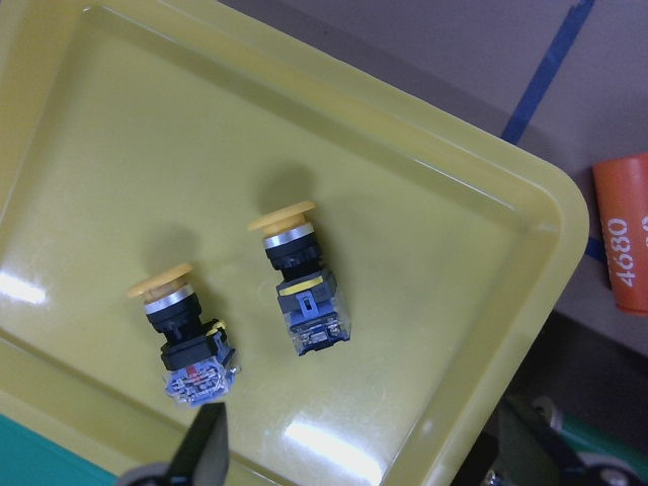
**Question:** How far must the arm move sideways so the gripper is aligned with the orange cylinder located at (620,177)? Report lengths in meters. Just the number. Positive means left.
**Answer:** -0.131

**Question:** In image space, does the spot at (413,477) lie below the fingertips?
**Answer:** yes

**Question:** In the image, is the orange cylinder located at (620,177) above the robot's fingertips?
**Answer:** yes

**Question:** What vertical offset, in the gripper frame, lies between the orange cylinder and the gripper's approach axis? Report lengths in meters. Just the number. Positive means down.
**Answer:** -0.081

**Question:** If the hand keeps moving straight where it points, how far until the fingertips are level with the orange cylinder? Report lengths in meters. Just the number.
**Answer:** 0.079

